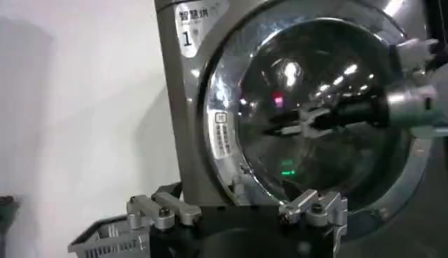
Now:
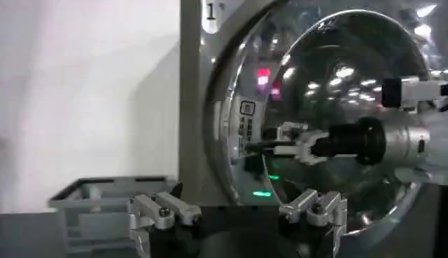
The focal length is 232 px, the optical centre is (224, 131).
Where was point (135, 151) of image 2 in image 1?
[147, 185]
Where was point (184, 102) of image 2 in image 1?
[177, 123]
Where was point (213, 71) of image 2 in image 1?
[199, 90]
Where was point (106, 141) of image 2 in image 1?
[118, 181]
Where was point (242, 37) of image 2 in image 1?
[219, 56]
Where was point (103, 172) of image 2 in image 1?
[119, 212]
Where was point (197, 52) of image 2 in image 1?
[181, 78]
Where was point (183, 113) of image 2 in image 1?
[178, 134]
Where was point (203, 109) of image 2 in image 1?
[195, 126]
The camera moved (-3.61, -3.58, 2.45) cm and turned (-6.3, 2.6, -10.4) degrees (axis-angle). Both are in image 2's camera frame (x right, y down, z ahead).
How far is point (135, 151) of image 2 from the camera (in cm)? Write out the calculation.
Match in image 1: (147, 185)
Lens distortion: small
Corrected for the turn = (147, 185) rotated by (6.3, -2.6, 10.4) degrees = (130, 144)
Parallax in y = 144 - 151 = -7 px, too small to triangulate
Estimated depth ~ 125.5 cm
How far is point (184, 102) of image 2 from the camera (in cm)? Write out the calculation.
Match in image 1: (177, 123)
Lens distortion: small
Corrected for the turn = (177, 123) rotated by (6.3, -2.6, 10.4) degrees = (170, 88)
Parallax in x = 170 - 184 = -14 px
Pixels from centre = 170 - 224 = -54 px
Depth = (focal length * move right - pixels from centre * move ahead) / parallax = (232 * (-3.61) - (-54) * 2.45) / (-14) = (-837.52 - (-132.3)) / (-14) = -705.22 / (-14) = 50.4 cm
